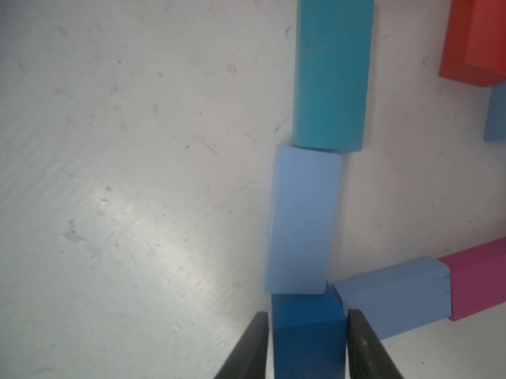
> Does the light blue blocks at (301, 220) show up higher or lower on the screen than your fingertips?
Higher.
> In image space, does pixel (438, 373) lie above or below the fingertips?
Below.
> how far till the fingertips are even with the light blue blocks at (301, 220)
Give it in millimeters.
Approx. 12 millimeters.
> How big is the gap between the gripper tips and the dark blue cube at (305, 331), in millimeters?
Approximately 17 millimeters.
